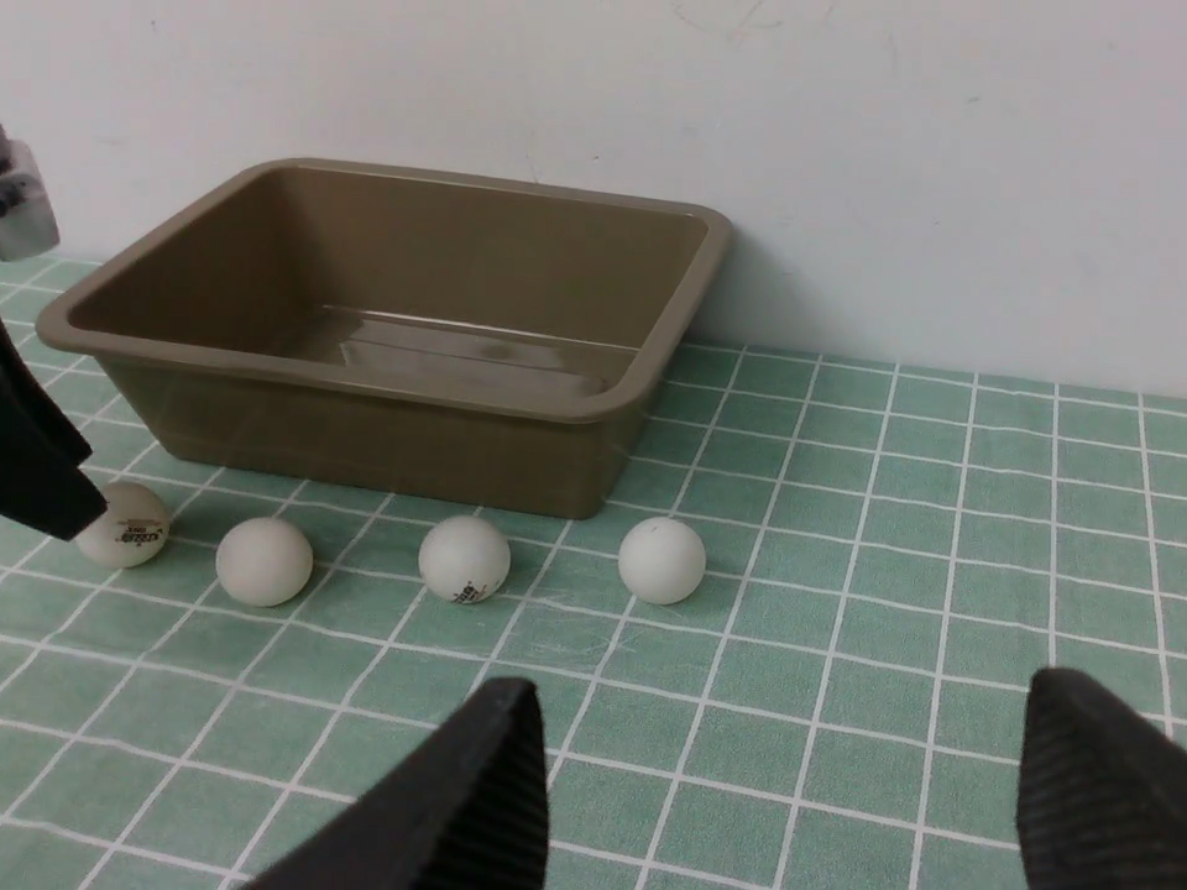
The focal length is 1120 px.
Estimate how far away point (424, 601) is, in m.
0.524
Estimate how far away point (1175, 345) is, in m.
0.654
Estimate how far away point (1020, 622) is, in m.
0.519
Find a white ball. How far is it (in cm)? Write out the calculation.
Location: (461, 560)
Endpoints: (418, 559), (510, 559)
Apparent size = 510 − 418 = 92 px
Physical size ≈ 4.0 cm
Depth = focal length × physical size ÷ apparent size = 1120 × 4.0 ÷ 92 = 48.7 cm
